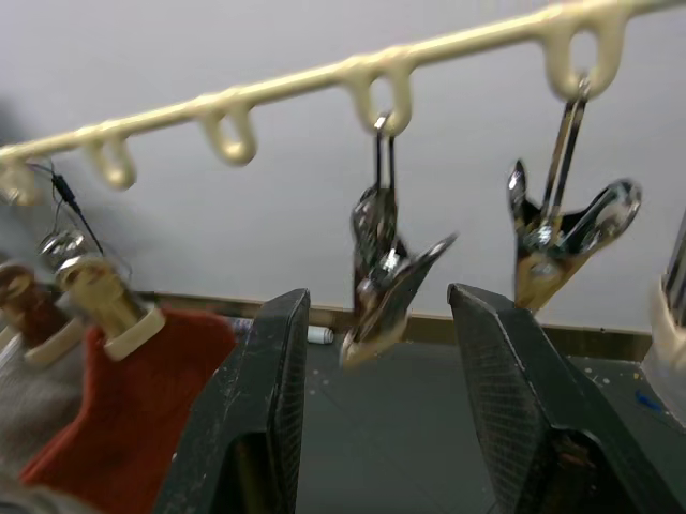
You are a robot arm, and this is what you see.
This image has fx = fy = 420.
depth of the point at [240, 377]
6.9 centimetres.
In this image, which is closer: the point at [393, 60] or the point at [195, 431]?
The point at [195, 431].
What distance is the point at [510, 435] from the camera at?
7.0 centimetres.
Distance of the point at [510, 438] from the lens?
7.0 centimetres.
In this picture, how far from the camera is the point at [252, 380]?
6.7 centimetres.
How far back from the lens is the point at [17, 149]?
13.4 centimetres.
